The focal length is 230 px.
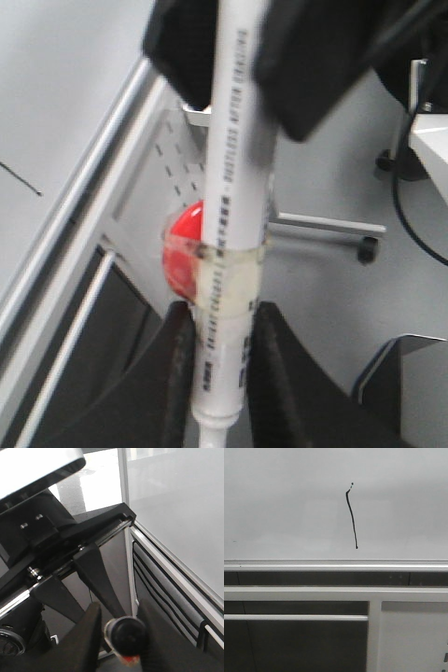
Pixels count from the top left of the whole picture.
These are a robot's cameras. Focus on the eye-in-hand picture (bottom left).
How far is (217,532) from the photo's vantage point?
1.191 ft

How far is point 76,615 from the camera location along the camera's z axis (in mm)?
180

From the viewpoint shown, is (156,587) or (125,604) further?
(125,604)

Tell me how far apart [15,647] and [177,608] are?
388 mm

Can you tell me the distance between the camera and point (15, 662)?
1.234ft

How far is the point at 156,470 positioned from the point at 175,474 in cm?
7.9

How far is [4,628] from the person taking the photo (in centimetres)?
34.3

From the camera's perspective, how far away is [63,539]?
182 millimetres

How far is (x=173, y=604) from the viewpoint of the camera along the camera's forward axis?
59.8 centimetres

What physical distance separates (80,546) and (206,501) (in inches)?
10.42

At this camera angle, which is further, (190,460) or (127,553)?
(127,553)

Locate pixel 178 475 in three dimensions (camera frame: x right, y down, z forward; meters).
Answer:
(0.126, -0.160, 0.429)

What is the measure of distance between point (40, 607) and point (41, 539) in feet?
0.77

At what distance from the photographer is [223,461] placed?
313mm

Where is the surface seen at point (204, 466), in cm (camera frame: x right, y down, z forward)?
(14.4, -14.6, 35.3)

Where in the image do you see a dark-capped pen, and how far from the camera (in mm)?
(126, 635), 85 mm

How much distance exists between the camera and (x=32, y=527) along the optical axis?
0.595 feet

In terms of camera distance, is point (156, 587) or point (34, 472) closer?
point (34, 472)
